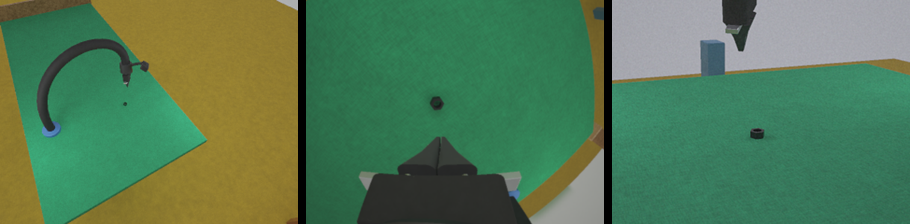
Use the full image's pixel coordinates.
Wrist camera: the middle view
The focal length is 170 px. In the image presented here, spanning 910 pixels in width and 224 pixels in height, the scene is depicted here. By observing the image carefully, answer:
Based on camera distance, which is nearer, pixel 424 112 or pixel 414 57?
pixel 414 57

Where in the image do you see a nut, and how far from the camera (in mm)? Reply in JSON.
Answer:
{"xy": [439, 105], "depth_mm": 266}

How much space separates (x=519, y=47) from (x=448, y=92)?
0.154m

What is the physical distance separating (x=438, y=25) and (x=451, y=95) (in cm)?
11.4

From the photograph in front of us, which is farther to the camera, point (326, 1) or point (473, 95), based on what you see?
point (473, 95)

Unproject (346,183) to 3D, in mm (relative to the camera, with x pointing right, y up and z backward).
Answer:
(-237, -153, -278)

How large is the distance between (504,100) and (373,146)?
257 mm

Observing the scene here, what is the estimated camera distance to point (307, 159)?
8.95 inches

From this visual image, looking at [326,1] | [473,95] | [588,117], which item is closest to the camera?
[326,1]

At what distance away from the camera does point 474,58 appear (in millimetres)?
255

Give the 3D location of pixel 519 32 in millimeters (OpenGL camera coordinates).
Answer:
(115, 143, -256)

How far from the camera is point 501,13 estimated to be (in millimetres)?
232

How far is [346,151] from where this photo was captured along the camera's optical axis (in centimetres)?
25.1

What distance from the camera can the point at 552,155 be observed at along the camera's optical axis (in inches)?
18.43

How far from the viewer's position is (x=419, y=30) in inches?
8.31

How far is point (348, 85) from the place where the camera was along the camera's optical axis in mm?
210

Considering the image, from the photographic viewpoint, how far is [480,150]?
346 mm

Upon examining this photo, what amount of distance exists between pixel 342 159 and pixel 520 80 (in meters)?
0.377
